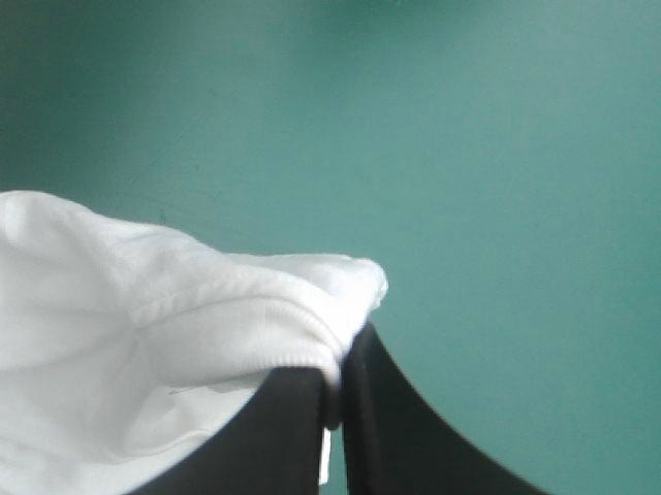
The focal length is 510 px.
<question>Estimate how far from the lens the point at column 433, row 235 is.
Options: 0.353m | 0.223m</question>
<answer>0.353m</answer>
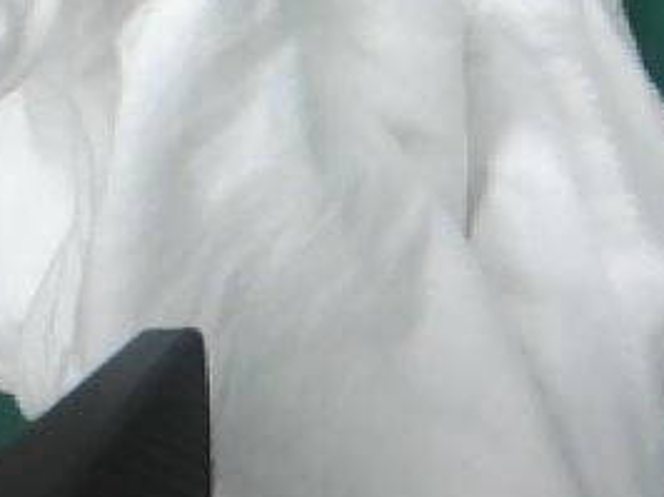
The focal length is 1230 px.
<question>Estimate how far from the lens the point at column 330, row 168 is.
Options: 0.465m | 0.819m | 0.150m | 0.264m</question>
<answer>0.150m</answer>
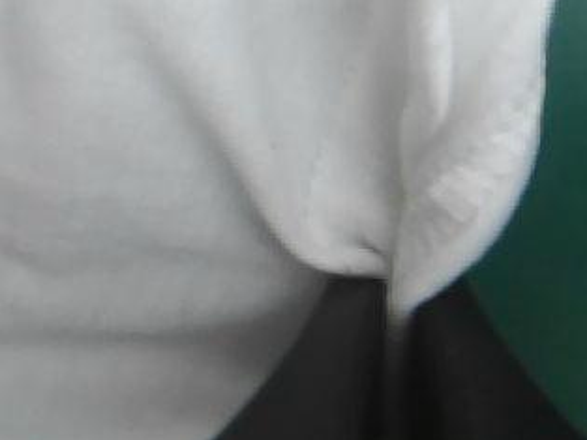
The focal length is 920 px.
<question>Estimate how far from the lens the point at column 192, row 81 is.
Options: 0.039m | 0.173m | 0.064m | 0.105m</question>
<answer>0.105m</answer>
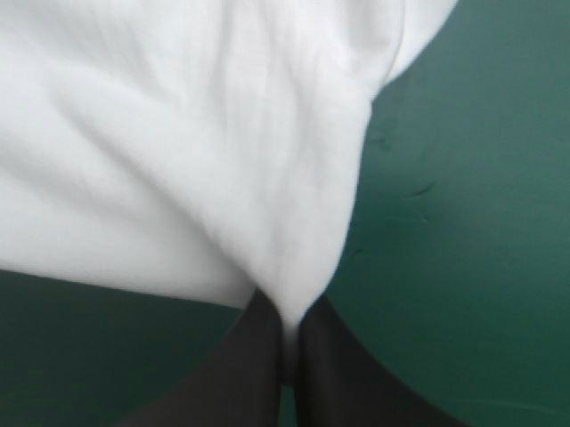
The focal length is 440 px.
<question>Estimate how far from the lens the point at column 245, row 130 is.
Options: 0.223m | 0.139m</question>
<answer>0.139m</answer>
